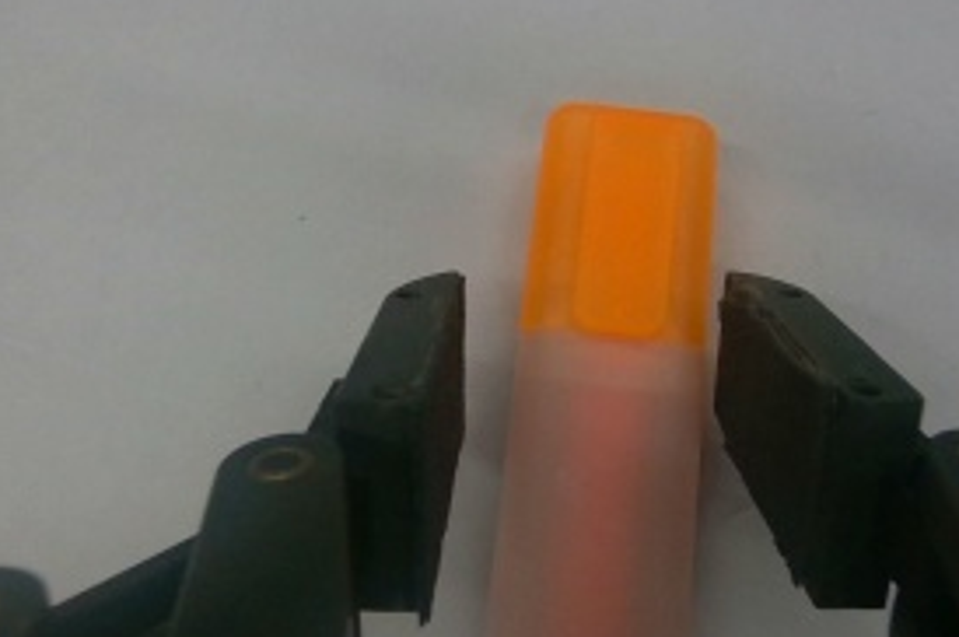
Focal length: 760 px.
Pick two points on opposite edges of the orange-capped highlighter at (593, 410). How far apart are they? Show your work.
Real span: about 2.3 cm
Edge pixels: (511, 405), (703, 418)
Span in the image = sqrt((703 - 511)^2 + (418 - 405)^2) = 192 px
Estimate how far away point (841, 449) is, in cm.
6.9
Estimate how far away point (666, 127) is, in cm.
11.6
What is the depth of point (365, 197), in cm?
12.4
